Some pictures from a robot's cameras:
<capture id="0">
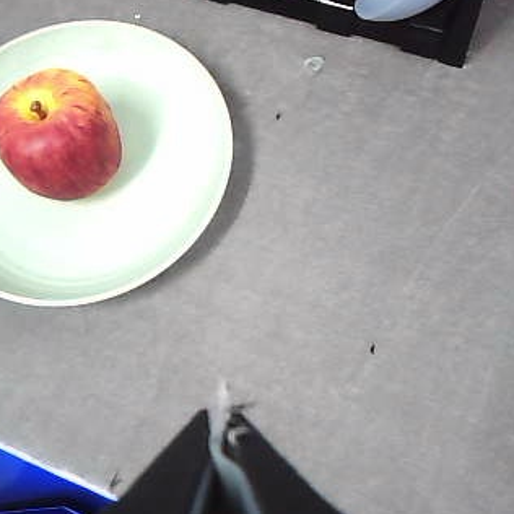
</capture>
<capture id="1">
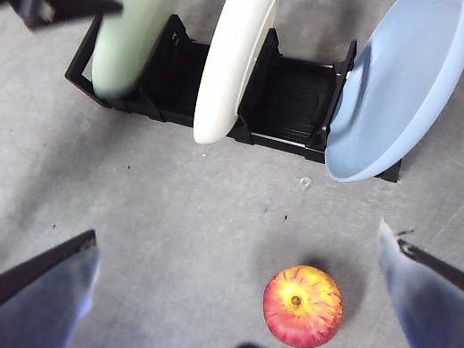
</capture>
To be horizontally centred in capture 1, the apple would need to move left.
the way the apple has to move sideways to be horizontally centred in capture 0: right.
